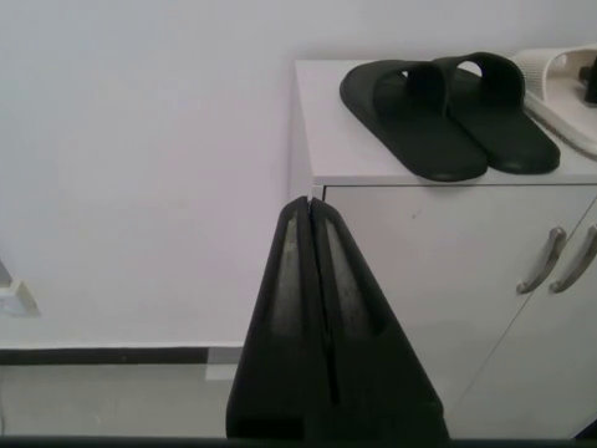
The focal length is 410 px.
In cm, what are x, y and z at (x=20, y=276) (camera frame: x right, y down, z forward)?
(-57.8, 11.0, 79.7)

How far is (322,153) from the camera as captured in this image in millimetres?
372

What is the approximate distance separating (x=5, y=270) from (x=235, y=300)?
18.76 inches

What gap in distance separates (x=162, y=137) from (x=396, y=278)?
0.423 m

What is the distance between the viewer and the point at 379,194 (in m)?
0.364

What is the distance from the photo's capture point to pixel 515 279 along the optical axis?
472 millimetres

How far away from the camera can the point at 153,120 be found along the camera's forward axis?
2.021 feet

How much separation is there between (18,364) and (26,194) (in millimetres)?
564

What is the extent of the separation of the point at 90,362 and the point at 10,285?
0.307 meters

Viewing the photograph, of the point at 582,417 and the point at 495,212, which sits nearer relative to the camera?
the point at 495,212

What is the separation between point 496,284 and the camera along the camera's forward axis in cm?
47.6

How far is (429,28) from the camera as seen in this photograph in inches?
22.96

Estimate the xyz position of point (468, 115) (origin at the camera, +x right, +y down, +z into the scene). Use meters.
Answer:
(0.171, -0.110, 0.419)

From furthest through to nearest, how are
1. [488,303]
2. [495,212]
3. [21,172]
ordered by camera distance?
1. [21,172]
2. [488,303]
3. [495,212]

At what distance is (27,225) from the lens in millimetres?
717

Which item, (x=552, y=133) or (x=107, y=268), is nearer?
(x=552, y=133)

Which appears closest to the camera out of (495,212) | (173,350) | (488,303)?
(495,212)

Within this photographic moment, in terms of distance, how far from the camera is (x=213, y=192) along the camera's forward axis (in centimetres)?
70.8

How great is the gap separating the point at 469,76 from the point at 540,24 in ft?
0.700

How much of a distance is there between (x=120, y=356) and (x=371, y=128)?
35.09 inches

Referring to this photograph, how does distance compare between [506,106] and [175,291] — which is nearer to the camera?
[506,106]

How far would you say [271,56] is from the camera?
1.903ft

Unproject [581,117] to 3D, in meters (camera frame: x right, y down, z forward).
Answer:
(0.289, -0.109, 0.427)
